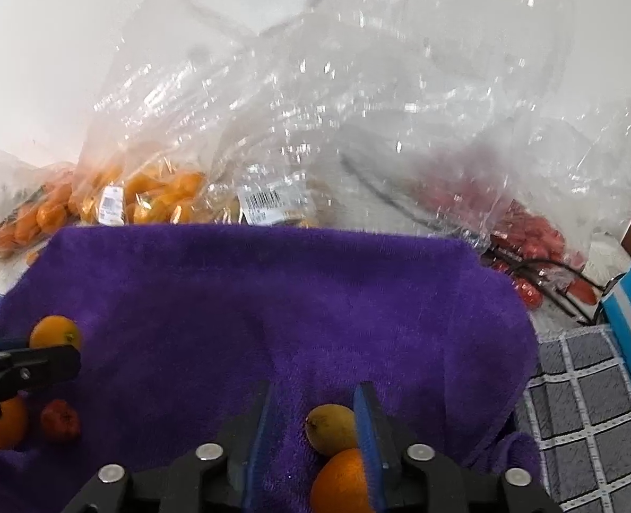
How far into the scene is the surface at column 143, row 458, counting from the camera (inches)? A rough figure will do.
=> roughly 5 inches
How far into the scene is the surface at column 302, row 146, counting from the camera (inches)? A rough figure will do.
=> roughly 8 inches
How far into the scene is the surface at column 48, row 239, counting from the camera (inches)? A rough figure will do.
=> roughly 11 inches
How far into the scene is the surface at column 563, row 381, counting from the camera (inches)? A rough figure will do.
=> roughly 6 inches
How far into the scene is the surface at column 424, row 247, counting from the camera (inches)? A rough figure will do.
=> roughly 8 inches
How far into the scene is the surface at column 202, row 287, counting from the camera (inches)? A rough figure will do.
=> roughly 8 inches
